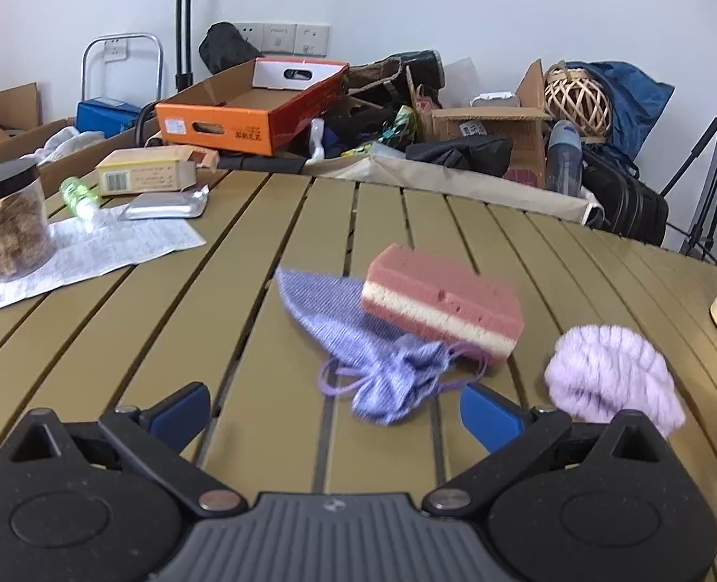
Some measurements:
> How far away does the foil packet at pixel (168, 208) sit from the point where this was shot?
Approx. 37.5 centimetres.
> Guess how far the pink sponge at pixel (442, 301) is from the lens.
Approx. 22.6 centimetres.
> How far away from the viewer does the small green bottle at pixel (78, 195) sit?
Approx. 34.6 centimetres.
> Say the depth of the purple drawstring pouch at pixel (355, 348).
Approx. 20.9 centimetres.
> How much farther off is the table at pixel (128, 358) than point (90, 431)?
Approx. 13.5 centimetres.
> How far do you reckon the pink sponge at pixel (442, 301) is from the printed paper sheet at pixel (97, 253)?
Approx. 30.0 centimetres.
